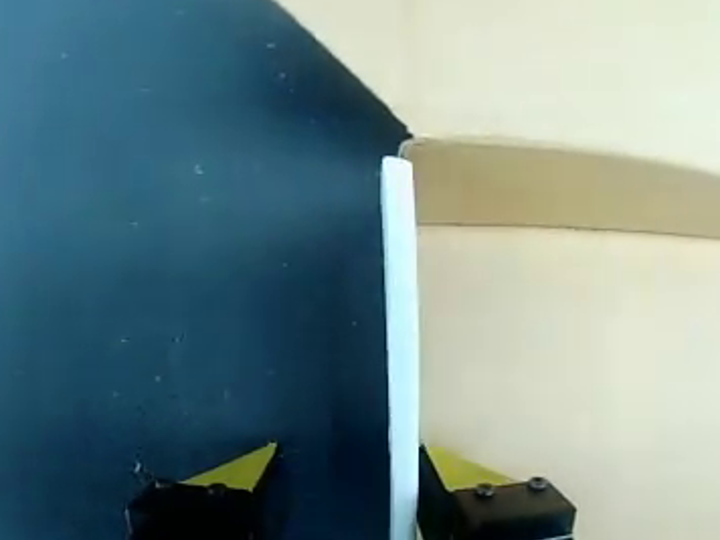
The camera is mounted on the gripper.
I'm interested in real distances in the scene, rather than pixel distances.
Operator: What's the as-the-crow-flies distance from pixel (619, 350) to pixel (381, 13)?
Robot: A string stretched from pixel (619, 350) to pixel (381, 13) would measure 117 mm.
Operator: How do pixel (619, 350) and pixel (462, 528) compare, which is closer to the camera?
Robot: Weighing pixel (619, 350) against pixel (462, 528) for camera distance, the nearer is pixel (462, 528).
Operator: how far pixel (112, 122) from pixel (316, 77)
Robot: Going straight from pixel (112, 122) to pixel (316, 77) covers 80 mm.
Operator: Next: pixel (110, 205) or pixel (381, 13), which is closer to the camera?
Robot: The nearer to the camera, of pixel (110, 205) and pixel (381, 13), is pixel (381, 13).
